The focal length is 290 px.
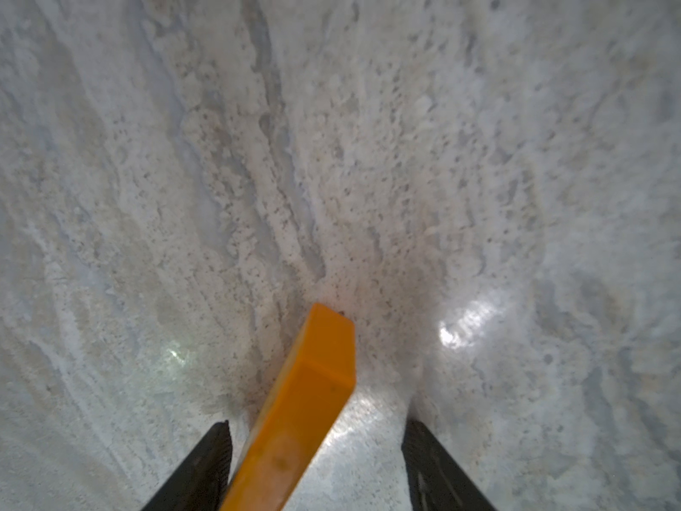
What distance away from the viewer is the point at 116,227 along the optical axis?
8.5 cm

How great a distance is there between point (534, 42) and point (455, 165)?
0.089ft

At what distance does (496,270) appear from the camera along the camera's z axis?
0.082 meters

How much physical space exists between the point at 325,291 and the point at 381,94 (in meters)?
0.051

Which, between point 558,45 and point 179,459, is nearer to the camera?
point 558,45

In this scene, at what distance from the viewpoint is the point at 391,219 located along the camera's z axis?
81 millimetres

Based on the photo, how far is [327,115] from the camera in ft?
0.249

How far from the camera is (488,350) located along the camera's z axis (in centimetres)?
8.7

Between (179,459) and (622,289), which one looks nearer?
(622,289)

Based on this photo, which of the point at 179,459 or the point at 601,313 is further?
the point at 179,459

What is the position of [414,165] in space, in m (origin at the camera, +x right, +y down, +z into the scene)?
(0.019, -0.021, 0.077)

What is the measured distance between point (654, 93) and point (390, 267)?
0.066 metres

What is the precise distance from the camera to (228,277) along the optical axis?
0.087 meters

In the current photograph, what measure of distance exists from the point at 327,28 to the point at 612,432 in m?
0.132

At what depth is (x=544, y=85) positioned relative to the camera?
7.2cm

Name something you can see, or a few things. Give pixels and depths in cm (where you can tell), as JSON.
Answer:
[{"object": "orange block", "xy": [301, 397]}, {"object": "tabletop", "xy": [364, 132], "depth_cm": 7.6}]

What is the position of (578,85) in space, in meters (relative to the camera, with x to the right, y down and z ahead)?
(0.053, -0.035, 0.072)

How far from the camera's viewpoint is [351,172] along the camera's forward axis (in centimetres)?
7.8
